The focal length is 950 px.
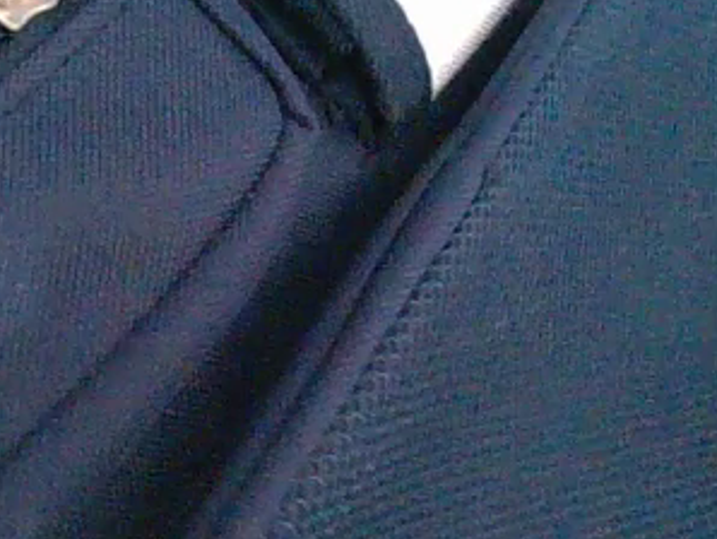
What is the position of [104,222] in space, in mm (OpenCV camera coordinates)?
(-35, -7, 128)

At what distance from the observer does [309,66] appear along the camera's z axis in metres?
0.154

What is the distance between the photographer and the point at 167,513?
0.404 ft

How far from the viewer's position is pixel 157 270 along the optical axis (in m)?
0.133

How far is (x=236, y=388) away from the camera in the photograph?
134 mm

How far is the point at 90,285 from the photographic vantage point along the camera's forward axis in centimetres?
12.6

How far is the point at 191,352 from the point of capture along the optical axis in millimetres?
132

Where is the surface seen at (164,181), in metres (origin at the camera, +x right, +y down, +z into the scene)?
(-0.028, -0.013, 0.135)

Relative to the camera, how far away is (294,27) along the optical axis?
0.503ft

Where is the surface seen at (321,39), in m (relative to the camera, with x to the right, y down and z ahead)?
(-0.006, -0.037, 0.154)

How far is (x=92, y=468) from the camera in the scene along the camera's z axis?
0.392ft

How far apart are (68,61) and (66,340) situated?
40 mm

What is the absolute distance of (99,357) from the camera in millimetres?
126
